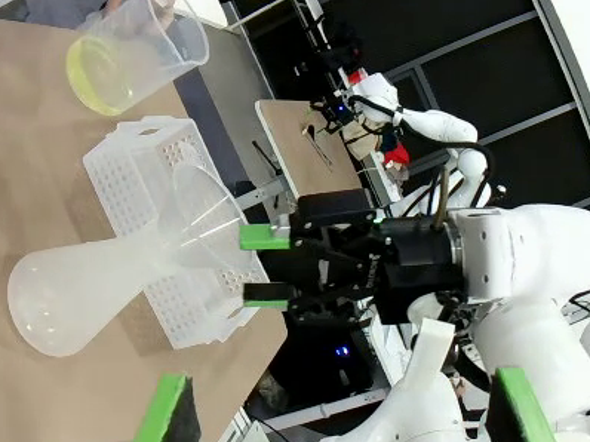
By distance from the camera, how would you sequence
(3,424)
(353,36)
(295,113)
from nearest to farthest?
(3,424) → (295,113) → (353,36)

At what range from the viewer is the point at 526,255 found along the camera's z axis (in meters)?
0.430

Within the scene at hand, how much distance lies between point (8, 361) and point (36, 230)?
5.83 inches

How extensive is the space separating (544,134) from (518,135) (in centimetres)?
23.7

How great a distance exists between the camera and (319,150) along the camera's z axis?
2.274 metres

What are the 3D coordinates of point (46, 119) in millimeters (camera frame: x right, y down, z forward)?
(-298, -121, 588)

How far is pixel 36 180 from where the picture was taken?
53.8 cm

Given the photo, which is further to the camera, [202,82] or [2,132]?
[202,82]

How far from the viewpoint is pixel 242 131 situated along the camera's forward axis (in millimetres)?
3809

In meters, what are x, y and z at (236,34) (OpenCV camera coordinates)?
(-0.544, -1.663, 4.604)

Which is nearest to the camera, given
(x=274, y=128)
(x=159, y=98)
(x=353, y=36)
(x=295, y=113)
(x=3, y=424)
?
(x=3, y=424)

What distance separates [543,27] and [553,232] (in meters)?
4.258

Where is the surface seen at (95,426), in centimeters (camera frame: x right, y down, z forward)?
(-19.9, 19.8, 47.6)

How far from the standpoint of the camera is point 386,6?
166.84 inches

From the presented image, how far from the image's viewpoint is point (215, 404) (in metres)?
0.683

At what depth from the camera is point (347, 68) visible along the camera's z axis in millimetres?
4117

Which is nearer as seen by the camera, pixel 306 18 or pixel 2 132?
pixel 2 132

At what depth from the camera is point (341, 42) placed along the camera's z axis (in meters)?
4.065

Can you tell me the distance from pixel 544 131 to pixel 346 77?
175.7cm

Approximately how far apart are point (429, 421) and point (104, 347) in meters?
0.463

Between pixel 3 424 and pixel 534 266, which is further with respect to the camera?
pixel 534 266

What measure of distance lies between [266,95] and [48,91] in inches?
165.15

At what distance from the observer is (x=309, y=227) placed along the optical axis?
40.4 cm
